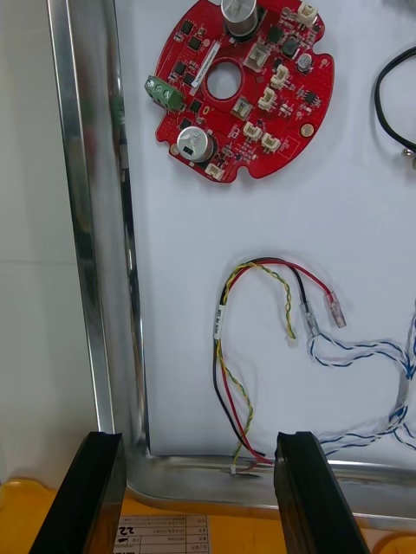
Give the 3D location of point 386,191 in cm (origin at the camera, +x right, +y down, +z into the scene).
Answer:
(10.2, -4.6, 18.5)

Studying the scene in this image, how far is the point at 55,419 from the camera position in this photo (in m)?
0.262

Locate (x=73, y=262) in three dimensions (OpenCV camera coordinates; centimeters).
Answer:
(-8.3, -0.9, 22.3)

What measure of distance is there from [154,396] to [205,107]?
0.613 ft

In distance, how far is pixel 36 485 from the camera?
0.278 metres

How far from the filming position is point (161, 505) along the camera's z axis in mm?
228

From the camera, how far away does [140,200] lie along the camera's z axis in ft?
0.667

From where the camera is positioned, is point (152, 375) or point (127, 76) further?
point (152, 375)

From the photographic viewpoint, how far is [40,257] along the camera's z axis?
0.738 ft

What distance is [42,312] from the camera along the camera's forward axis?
0.237m

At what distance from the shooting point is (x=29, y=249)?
0.736 ft

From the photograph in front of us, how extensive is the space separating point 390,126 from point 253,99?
7.4cm

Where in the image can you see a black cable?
(379, 99)

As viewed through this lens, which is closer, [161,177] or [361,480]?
[161,177]

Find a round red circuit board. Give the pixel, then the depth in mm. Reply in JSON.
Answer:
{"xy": [243, 87], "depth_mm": 171}

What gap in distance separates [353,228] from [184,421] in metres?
0.171

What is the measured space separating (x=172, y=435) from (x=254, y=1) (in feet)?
0.857

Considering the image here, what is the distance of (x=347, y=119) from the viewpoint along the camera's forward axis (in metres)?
0.178
